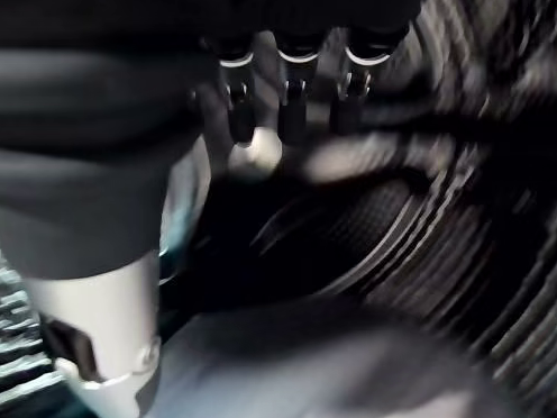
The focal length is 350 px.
Between the surface at (42, 246) and the surface at (36, 334), the one that lies farther from the camera is the surface at (36, 334).
The distance between the lens and the surface at (136, 282) is 7.3 cm.
From the viewpoint of this photo, the surface at (26, 242) is 5.9 cm away.
The surface at (42, 246) and the surface at (136, 282) sit about 2.0 cm from each other.
